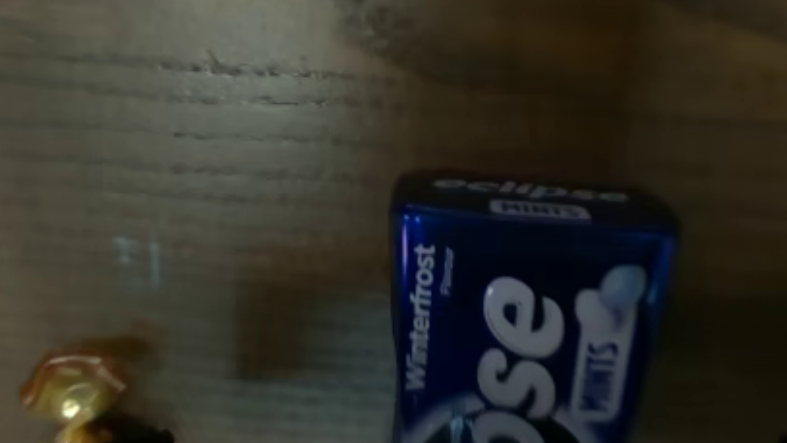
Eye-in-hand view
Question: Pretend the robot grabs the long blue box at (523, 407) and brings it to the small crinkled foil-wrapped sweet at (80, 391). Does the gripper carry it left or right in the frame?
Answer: left

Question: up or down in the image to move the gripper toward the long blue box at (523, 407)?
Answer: up

